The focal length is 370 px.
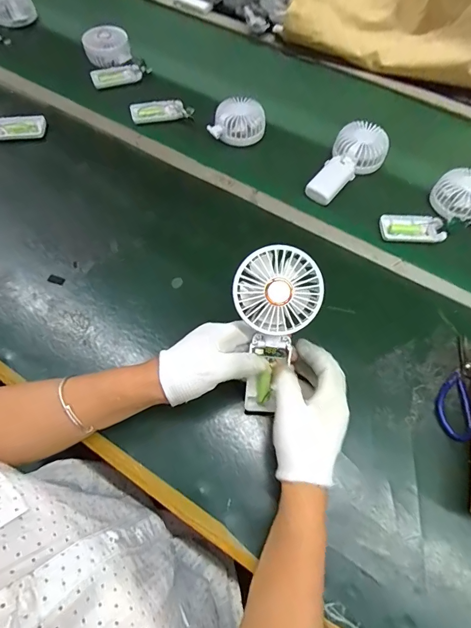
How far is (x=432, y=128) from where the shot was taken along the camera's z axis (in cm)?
72.1

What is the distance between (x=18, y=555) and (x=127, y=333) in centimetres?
27.9

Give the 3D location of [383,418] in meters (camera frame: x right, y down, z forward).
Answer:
(0.174, 0.124, 0.436)

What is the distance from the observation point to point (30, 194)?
0.58 metres

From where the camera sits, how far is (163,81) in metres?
0.74

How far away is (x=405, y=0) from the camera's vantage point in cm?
73.0

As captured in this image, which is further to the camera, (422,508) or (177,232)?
(177,232)

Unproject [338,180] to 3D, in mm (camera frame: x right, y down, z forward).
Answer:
(165, -213, 593)

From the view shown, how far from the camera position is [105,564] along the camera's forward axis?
0.883 feet

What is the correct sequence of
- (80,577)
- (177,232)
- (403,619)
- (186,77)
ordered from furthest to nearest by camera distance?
(186,77), (177,232), (403,619), (80,577)

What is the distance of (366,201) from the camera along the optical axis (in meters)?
0.62

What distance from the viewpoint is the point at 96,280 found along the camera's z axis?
1.692ft

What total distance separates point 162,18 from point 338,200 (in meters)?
0.67

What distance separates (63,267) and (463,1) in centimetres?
85.2

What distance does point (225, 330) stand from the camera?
0.39 m

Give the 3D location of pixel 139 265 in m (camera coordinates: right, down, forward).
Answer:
(-0.135, -0.069, 0.523)

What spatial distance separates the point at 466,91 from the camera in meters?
0.75

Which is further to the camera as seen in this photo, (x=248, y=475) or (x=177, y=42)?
(x=177, y=42)

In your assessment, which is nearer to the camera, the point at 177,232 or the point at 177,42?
the point at 177,232

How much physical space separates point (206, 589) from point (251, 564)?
0.10 metres

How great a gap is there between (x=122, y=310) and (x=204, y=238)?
0.15 meters

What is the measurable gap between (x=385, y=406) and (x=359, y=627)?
21.7 centimetres

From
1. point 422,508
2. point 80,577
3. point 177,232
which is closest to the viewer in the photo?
point 80,577
